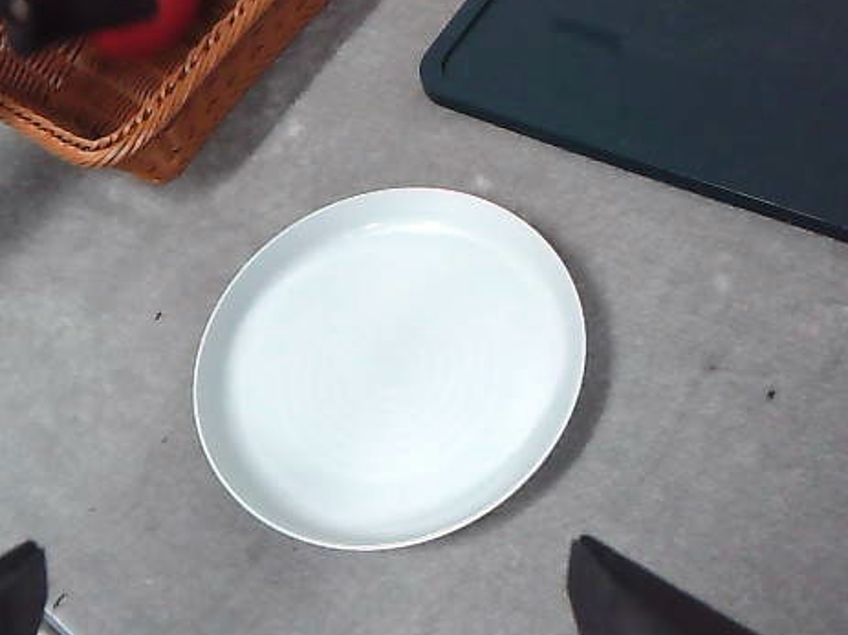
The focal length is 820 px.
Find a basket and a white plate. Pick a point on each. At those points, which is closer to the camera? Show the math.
Basket: pixel (250, 22), depth ~ 45.4 cm
White plate: pixel (392, 359), depth ~ 39.3 cm
Depths: 39.3 < 45.4
Answer: white plate
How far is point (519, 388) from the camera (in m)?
0.363
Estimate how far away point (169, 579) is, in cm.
38.7
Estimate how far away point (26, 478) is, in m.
0.441
